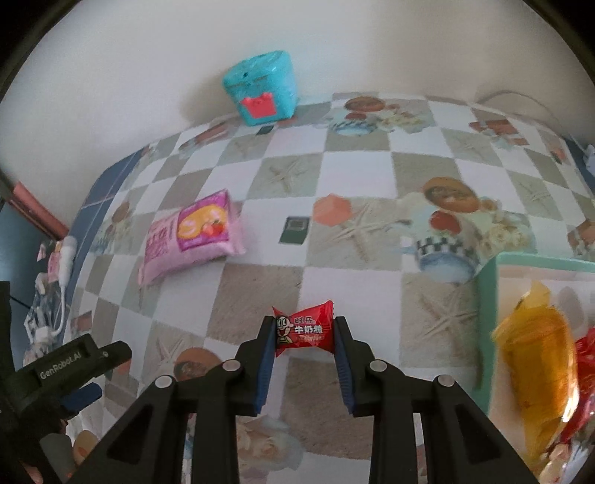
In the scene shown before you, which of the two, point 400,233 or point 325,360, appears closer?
point 325,360

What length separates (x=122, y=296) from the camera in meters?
0.193

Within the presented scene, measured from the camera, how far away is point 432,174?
0.168 meters

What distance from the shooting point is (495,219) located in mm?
135

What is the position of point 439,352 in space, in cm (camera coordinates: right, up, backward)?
(8.3, -5.4, -11.2)

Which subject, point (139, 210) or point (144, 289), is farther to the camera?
point (139, 210)

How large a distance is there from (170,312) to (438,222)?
227 millimetres

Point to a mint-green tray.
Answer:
(487, 305)

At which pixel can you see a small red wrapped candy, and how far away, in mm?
(303, 330), 111 mm

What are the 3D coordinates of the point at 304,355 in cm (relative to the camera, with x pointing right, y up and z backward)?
(0.1, -5.7, -13.2)

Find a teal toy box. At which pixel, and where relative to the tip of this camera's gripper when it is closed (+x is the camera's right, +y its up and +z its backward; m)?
[260,88], offset (-0.049, 0.240, -0.079)

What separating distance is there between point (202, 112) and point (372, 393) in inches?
17.60

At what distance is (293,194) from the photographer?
19.1 cm

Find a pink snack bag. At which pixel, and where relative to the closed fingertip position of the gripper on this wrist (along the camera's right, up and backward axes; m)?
(193, 238), offset (-0.080, 0.054, -0.025)

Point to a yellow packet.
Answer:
(536,369)

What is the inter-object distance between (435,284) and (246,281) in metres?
0.132

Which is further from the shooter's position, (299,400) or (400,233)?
(400,233)

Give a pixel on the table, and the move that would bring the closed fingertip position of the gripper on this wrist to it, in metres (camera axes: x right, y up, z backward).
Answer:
[260,294], offset (-0.030, 0.014, -0.028)

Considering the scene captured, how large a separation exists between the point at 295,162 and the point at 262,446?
23.8cm

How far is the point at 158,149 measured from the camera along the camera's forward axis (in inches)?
12.99

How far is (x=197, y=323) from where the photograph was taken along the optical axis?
0.159 metres

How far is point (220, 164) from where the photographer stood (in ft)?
0.803

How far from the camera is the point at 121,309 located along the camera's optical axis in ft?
0.611
